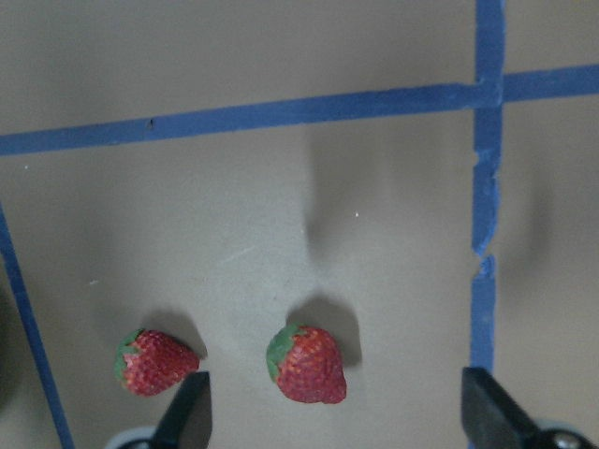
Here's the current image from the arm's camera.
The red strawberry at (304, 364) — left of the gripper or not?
yes
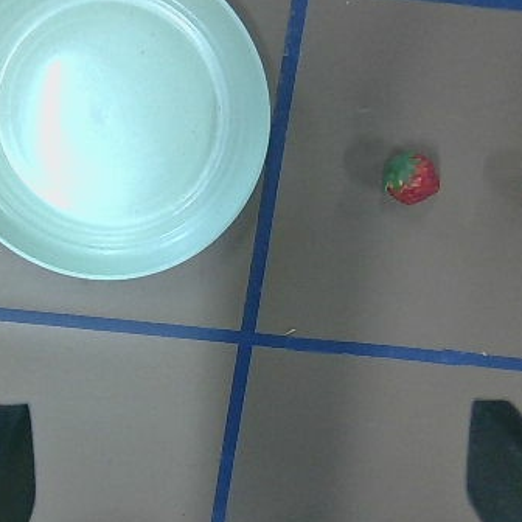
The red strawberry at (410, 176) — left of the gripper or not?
no
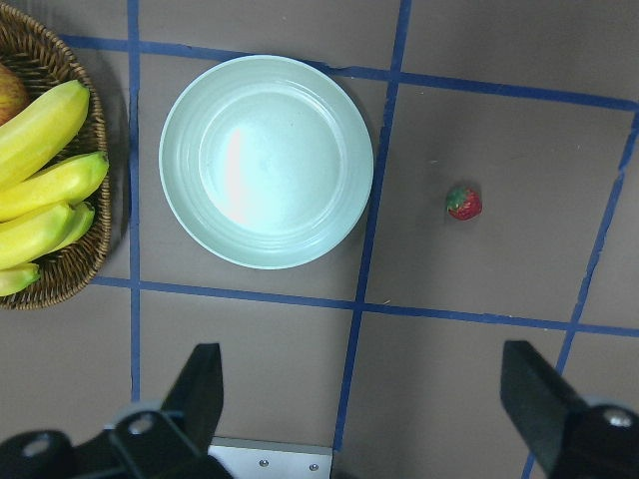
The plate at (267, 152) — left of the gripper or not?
yes
